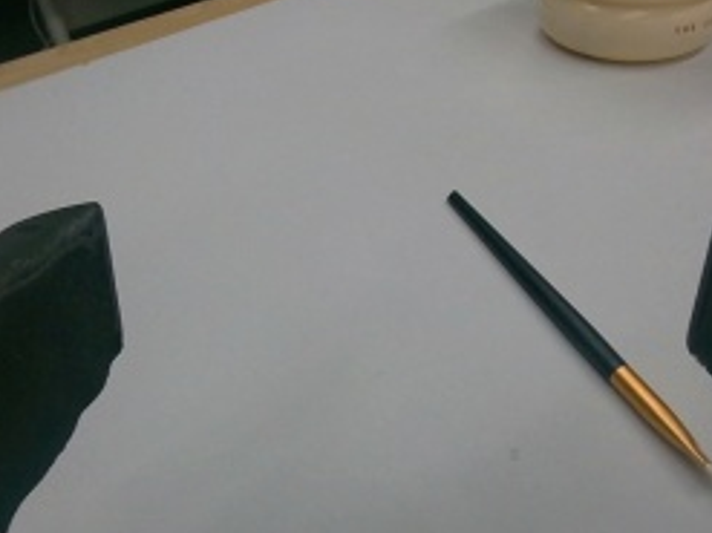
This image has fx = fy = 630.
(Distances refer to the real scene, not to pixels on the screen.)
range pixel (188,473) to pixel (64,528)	3.5 centimetres.
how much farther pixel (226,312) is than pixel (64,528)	5.7 centimetres.
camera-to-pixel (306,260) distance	24.6 centimetres.
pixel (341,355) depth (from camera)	21.0 centimetres.
